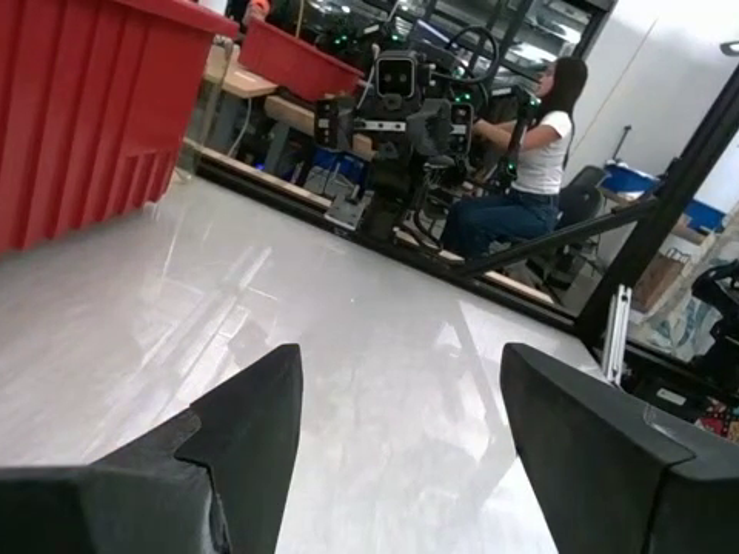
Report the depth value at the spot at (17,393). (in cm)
27.2 cm.

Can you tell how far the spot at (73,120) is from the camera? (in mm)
343 mm.

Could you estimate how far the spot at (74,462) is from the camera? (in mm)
250 mm.

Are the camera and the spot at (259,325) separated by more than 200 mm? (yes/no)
Yes.

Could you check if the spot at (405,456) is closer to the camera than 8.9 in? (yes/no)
No.

